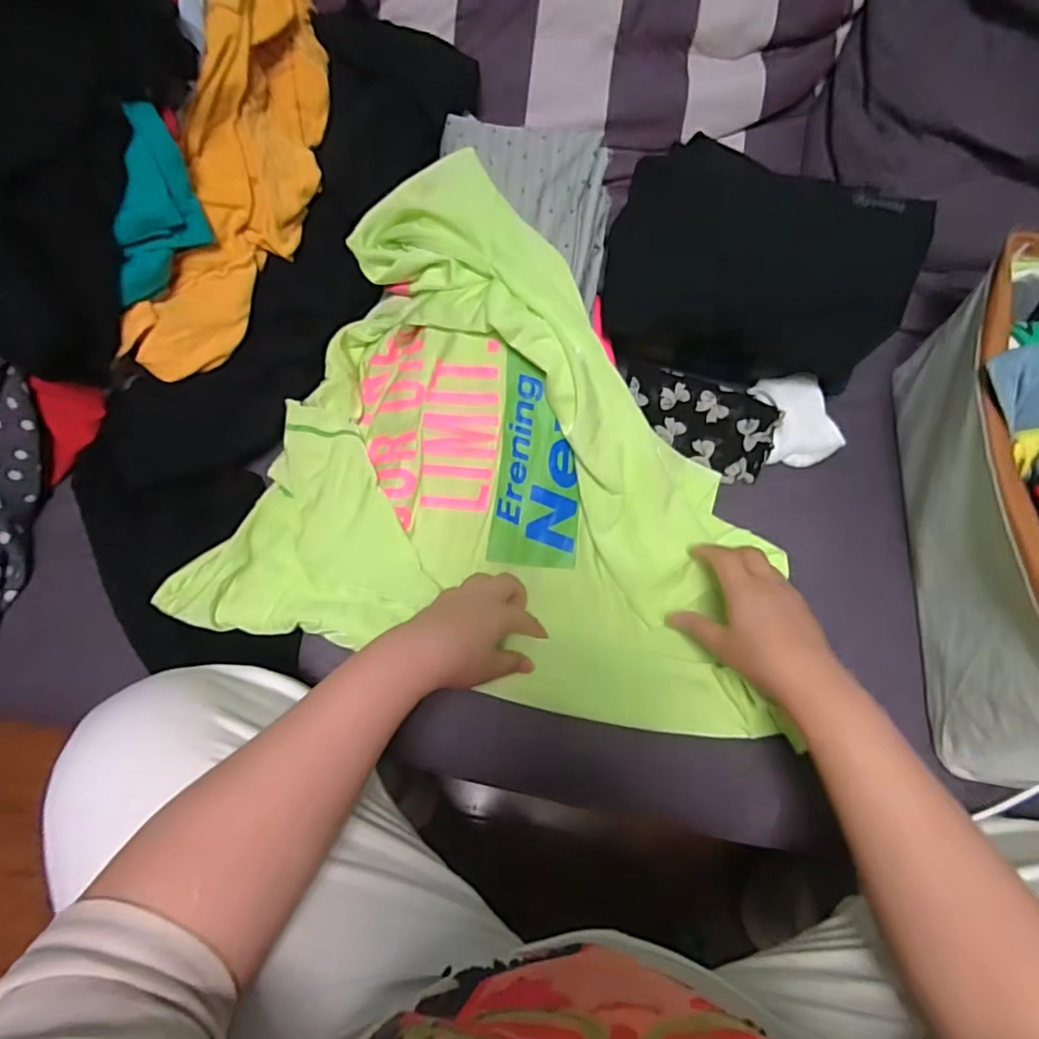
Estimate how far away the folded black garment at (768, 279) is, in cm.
62.0
